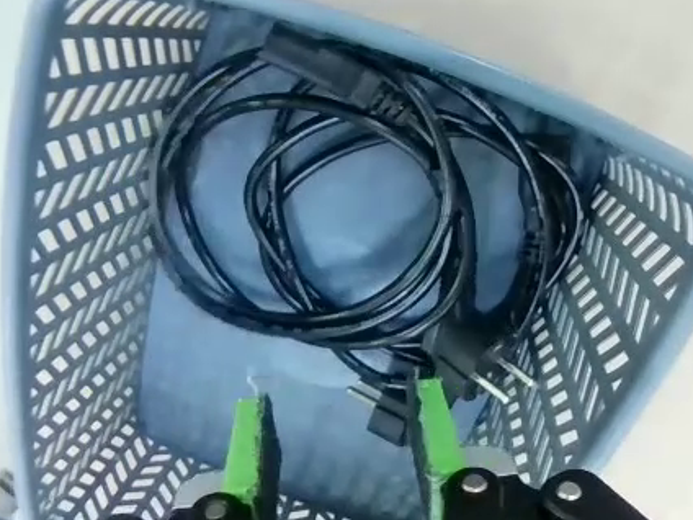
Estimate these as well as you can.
the slate-blue plastic basket located at (74, 206) depth: 22 cm
the point at (255, 228)–the slate-blue plastic basket located at (74, 206) distance: 9 cm
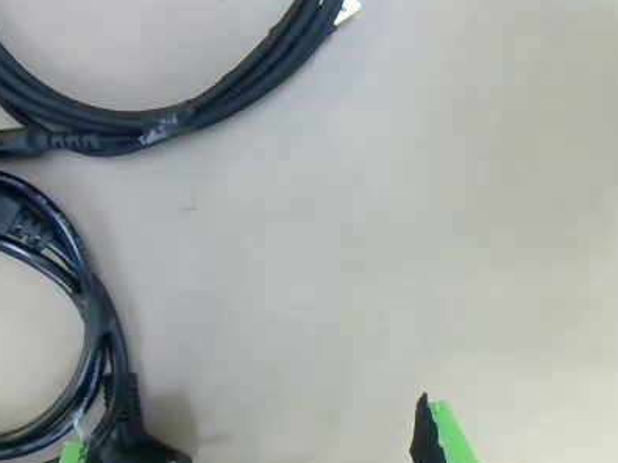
the point at (117, 226) depth: 22 cm
the plug coil located at (97, 356)–the point at (472, 225) distance: 16 cm
